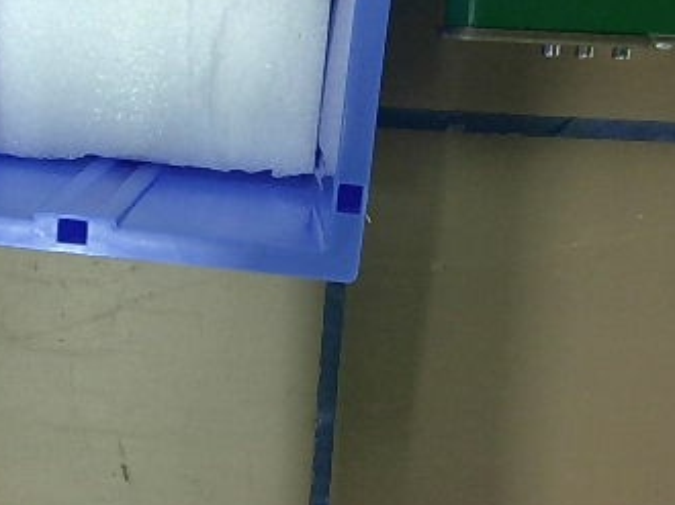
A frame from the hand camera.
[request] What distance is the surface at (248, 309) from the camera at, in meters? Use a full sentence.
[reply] Relative to the camera, the surface at (248, 309) sits at a depth of 0.477m.
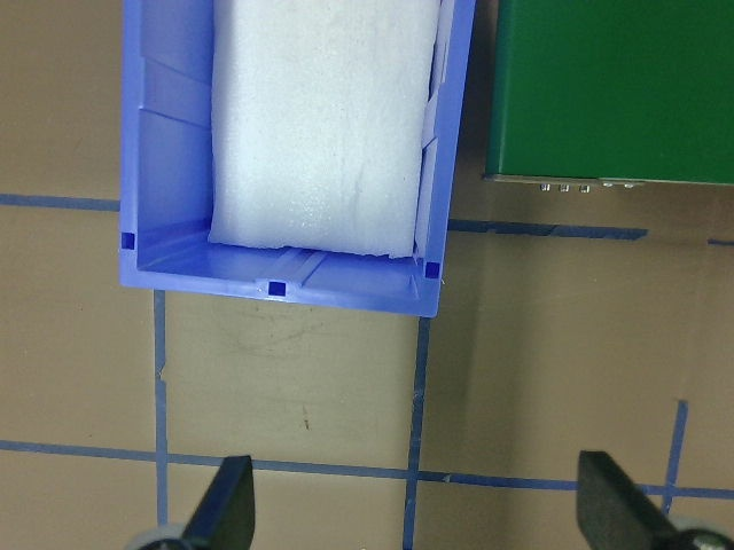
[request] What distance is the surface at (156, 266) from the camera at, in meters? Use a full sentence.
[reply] Relative to the camera, the surface at (156, 266) sits at a depth of 0.343m.
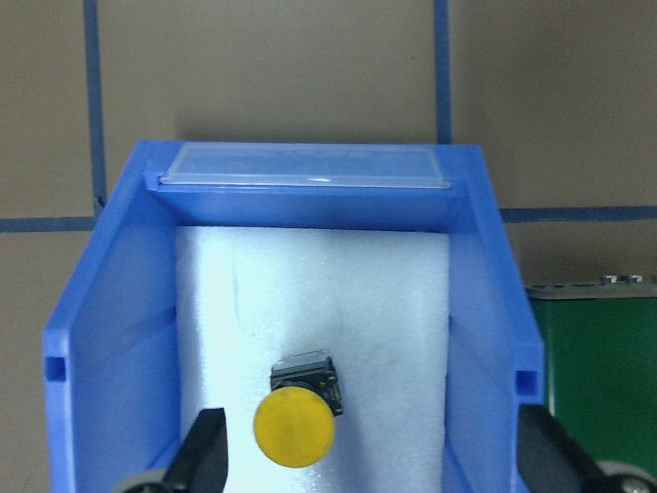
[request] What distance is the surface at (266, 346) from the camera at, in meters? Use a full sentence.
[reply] Relative to the camera, the surface at (266, 346) sits at a depth of 0.296m.
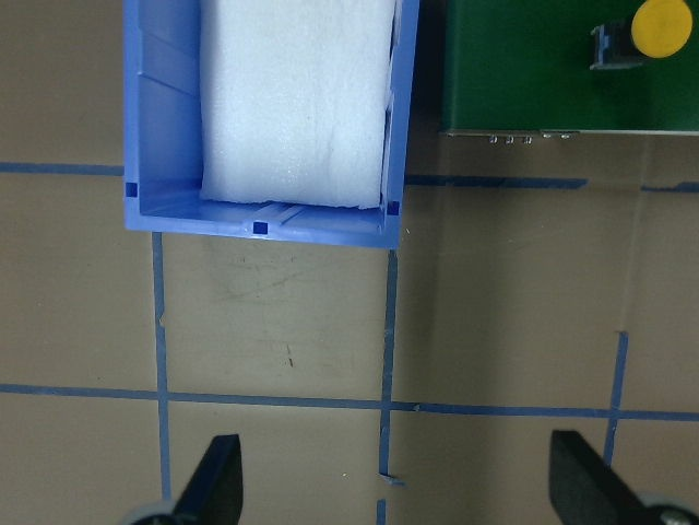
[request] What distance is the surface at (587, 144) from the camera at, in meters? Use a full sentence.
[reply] Relative to the camera, the surface at (587, 144) sits at a depth of 0.482m.
